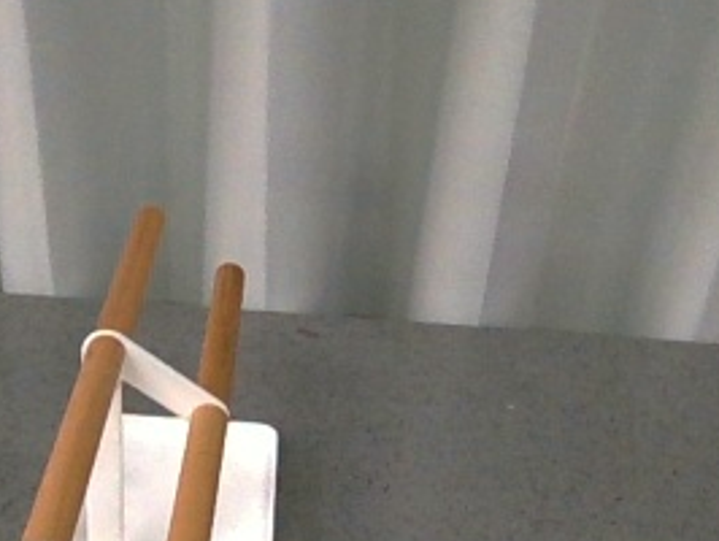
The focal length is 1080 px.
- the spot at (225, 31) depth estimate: 63.9 cm
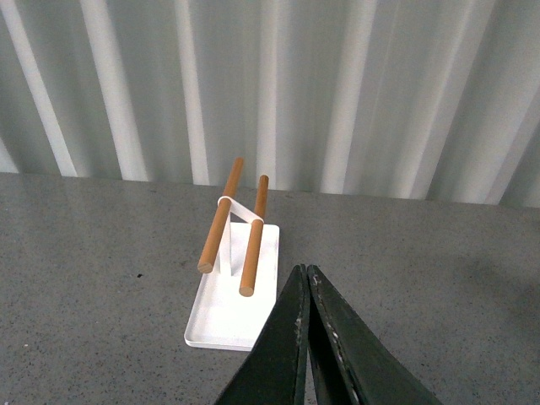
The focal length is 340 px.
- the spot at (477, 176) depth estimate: 69.3 cm
